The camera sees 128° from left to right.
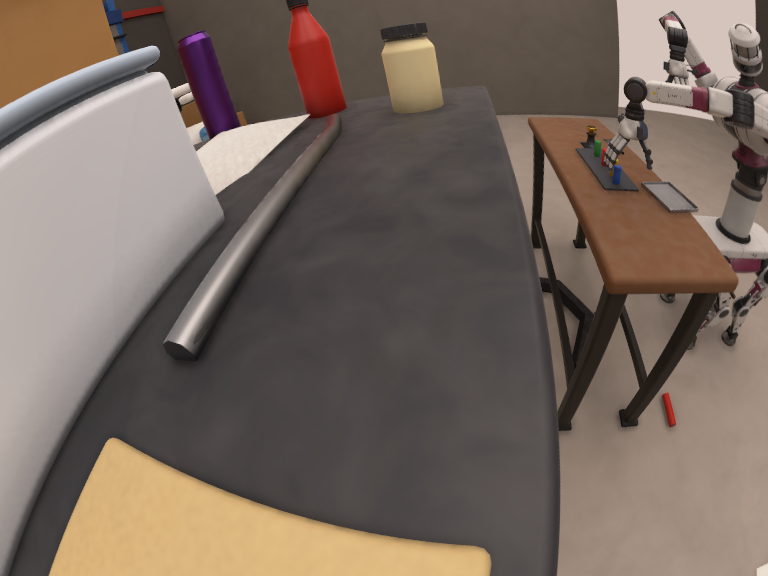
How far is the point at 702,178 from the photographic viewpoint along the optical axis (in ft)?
7.42

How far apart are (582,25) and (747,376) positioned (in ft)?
14.63

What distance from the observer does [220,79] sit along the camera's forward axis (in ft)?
1.54

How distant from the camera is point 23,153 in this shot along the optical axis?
0.09 m

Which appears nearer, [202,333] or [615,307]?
[202,333]

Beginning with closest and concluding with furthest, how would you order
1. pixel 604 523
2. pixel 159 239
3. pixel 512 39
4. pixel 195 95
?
1. pixel 159 239
2. pixel 195 95
3. pixel 604 523
4. pixel 512 39

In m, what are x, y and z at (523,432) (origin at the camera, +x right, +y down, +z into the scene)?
(0.042, 0.044, 0.093)

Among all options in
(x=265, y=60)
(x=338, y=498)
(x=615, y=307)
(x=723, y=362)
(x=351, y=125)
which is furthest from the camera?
(x=265, y=60)

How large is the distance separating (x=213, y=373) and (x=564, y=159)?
130.5 cm

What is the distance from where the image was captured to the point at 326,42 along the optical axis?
1.387 feet

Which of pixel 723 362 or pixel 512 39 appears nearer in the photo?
pixel 723 362

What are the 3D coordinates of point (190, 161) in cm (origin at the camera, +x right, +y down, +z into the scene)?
(-13.9, -9.1, 21.0)

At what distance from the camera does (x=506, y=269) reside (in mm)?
148

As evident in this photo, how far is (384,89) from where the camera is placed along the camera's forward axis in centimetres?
435.8

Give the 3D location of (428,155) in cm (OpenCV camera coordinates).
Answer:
(3.7, -10.9, 26.8)

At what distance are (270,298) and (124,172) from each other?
0.12 meters

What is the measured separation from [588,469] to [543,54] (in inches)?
185.86

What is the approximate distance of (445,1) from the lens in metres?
3.31

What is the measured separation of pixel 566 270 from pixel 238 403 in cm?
199.8

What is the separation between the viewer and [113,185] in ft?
0.49

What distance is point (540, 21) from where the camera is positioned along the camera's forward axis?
318.9 centimetres

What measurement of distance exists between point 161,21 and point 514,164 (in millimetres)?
6032

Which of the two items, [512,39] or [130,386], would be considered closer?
[130,386]
